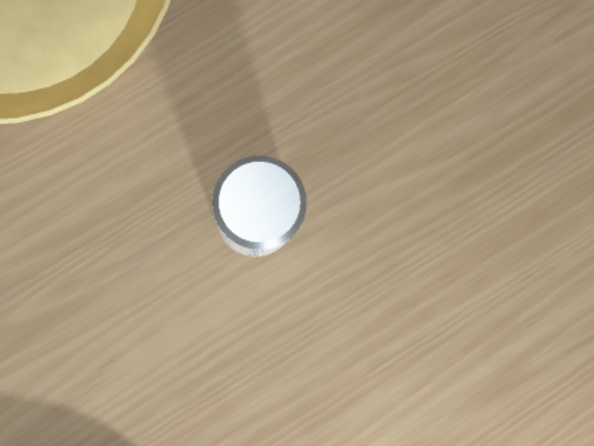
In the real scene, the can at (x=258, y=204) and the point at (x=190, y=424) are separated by 0.197 m, point to point.
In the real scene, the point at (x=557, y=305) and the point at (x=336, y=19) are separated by 0.253 m, point to point.
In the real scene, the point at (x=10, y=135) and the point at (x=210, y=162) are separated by 0.133 m, point to point.
